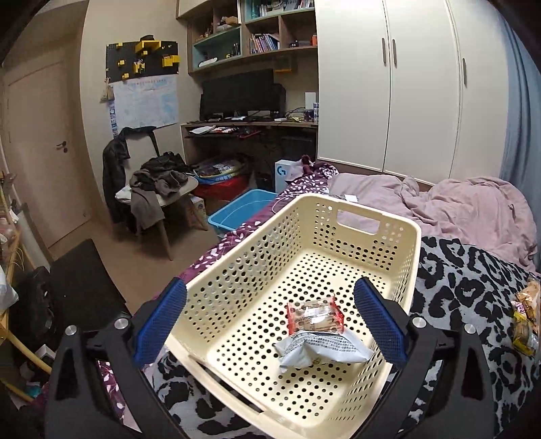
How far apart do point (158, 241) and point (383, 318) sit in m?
1.72

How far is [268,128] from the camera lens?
1.54 m

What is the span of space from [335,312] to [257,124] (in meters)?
1.52

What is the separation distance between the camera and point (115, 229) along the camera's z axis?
1686 millimetres

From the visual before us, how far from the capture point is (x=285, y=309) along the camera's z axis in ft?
0.90

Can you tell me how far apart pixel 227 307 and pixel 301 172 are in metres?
1.17

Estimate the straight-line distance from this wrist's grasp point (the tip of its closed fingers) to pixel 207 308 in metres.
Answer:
0.12

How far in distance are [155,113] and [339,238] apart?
206.0 cm

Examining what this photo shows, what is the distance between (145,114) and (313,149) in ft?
5.12

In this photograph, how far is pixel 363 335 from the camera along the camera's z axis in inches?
8.59

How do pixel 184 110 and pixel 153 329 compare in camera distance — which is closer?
pixel 153 329

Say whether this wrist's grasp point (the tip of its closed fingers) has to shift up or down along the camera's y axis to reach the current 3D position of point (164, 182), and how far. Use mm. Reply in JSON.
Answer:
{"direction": "up", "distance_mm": 275}

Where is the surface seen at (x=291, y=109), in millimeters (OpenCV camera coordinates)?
(207, -1017, 1681)

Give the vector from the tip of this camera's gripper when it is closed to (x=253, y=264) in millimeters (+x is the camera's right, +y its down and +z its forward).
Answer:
(-19, 19, 128)

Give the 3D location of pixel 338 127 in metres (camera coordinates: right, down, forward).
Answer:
(0.439, -0.590, 1.162)

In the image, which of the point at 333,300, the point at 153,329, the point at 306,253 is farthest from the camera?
the point at 306,253

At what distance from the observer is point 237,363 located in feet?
0.68

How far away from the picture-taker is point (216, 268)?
21.2 centimetres

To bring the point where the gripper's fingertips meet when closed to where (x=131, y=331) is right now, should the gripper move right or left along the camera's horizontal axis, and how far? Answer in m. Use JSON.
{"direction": "left", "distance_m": 0.053}

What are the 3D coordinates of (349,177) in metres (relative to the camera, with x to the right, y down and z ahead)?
(0.441, -0.241, 1.061)

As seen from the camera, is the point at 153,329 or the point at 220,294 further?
the point at 220,294

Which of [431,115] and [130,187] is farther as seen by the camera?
[130,187]

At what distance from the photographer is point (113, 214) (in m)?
1.30

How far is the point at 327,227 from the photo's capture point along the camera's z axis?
1.091 ft

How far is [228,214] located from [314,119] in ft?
2.86

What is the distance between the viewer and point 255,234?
0.836ft

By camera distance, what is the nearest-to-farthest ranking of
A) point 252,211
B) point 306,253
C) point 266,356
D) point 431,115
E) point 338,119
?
point 266,356 → point 306,253 → point 431,115 → point 338,119 → point 252,211
